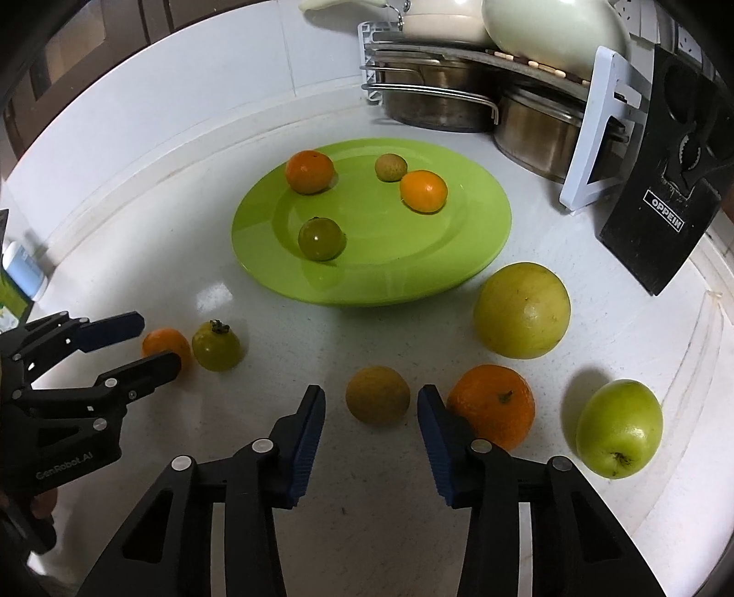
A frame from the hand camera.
distance camera to the green plate @ x=401, y=256 (centimeters): 18
the small pale fruit @ x=378, y=397 depth value (centimeters): 12
distance the small pale fruit @ x=378, y=397 to the green plate @ x=401, y=256 (centimeters): 10
the small pale fruit @ x=378, y=397 width across (centimeters): 3
